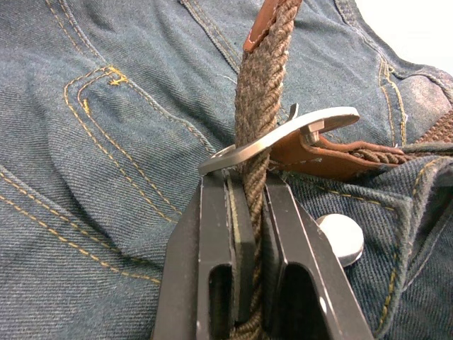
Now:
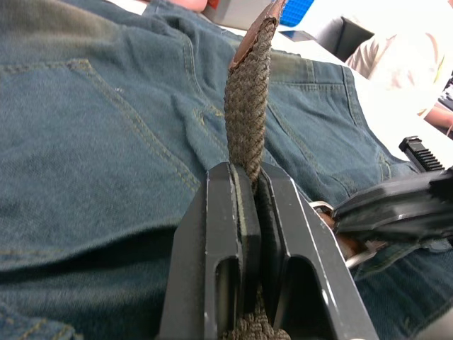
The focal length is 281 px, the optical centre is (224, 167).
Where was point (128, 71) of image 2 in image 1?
out of view
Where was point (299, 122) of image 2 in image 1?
hidden
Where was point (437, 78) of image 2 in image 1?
out of view
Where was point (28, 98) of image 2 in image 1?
out of view
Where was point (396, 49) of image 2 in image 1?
out of view
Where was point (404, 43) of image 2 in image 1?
out of view
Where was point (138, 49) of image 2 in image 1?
out of view
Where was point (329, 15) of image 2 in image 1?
out of view
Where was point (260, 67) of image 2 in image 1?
moved
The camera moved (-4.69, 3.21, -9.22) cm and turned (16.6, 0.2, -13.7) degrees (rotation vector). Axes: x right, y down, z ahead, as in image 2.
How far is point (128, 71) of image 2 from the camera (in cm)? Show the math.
Same point in image 1: out of view, so can't triangulate
Depth ≈ 25.8 cm
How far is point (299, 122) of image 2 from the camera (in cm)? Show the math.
Same point in image 1: hidden, so can't triangulate
Depth ≈ 32.0 cm
